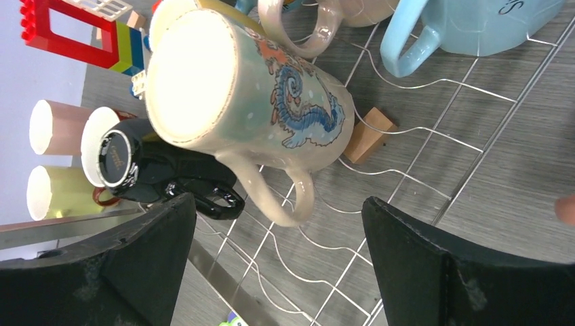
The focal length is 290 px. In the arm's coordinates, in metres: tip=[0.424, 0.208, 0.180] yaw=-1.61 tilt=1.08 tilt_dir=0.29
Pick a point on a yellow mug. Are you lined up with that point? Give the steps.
Yellow mug: at (161, 17)
Spot straight below the gripper: (366, 200)
Offset right in the picture ≈ -0.108 m
Offset up in the picture ≈ 0.141 m
Picture right, in the arm's axes = (cos(yaw), sin(yaw)) = (cos(-1.61), sin(-1.61)) = (-0.039, -0.999)
Picture up, in the arm's axes = (-sin(yaw), cos(yaw)) = (0.999, -0.039)
Move = offset right * picture right + offset up * picture up = -0.108 * (-0.039, -0.999) + 0.141 * (0.999, -0.039) = (0.145, 0.102) m
New position = tip + move = (0.424, 0.208) + (0.145, 0.102) = (0.569, 0.310) m
Length of the move = sqrt(0.145^2 + 0.102^2) = 0.177 m
Lined up (within 0.02 m)? 0.177 >= 0.02, so no
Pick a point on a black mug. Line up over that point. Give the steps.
Black mug: at (150, 170)
Spot straight below the gripper: (366, 200)
Offset right in the picture ≈ -0.129 m
Offset up in the picture ≈ 0.025 m
Picture right, in the arm's axes = (cos(yaw), sin(yaw)) = (cos(-1.61), sin(-1.61)) = (-0.039, -0.999)
Picture up, in the arm's axes = (-sin(yaw), cos(yaw)) = (0.999, -0.039)
Move = offset right * picture right + offset up * picture up = -0.129 * (-0.039, -0.999) + 0.025 * (0.999, -0.039) = (0.030, 0.128) m
New position = tip + move = (0.424, 0.208) + (0.030, 0.128) = (0.454, 0.336) m
Length of the move = sqrt(0.030^2 + 0.128^2) = 0.131 m
Already lined up (within 0.02 m)? 0.131 >= 0.02, so no
